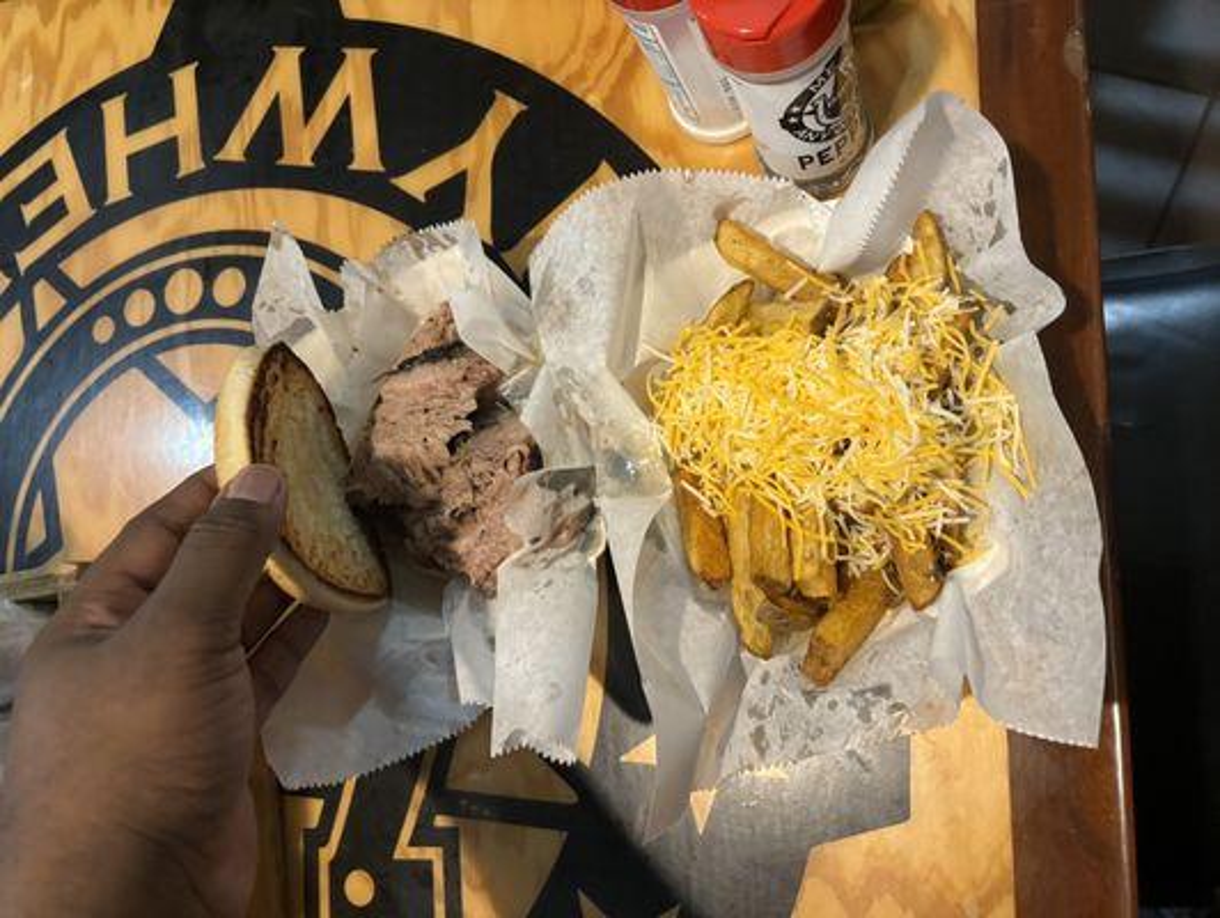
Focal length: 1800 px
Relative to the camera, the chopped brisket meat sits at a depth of 727 millimetres.
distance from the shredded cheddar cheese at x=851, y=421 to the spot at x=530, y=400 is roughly 135 millimetres
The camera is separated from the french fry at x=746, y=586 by 696 millimetres.
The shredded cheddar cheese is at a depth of 673 millimetres.
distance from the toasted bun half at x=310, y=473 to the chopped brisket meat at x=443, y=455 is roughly 56 millimetres
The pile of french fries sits 688 millimetres from the camera.
